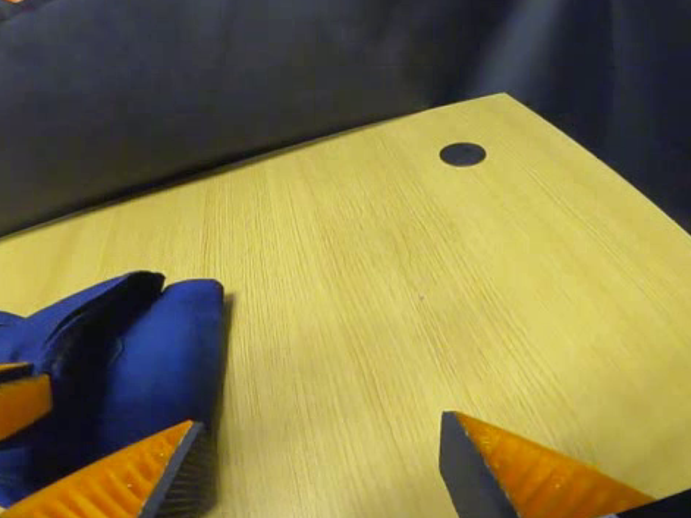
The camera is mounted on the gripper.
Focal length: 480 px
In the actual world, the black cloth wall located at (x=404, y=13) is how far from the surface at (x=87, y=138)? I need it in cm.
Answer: ~46.9 centimetres.
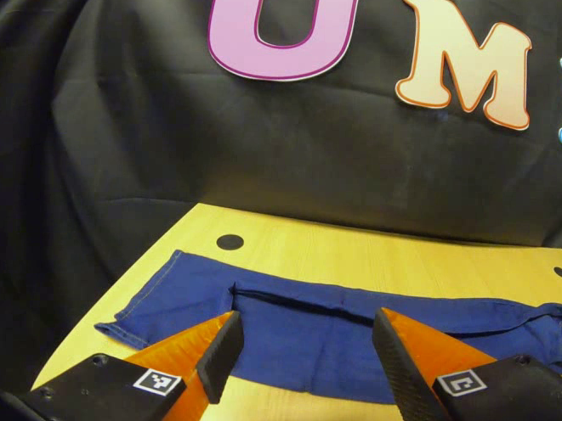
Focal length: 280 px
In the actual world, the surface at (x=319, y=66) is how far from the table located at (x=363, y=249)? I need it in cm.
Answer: ~40.7 centimetres.
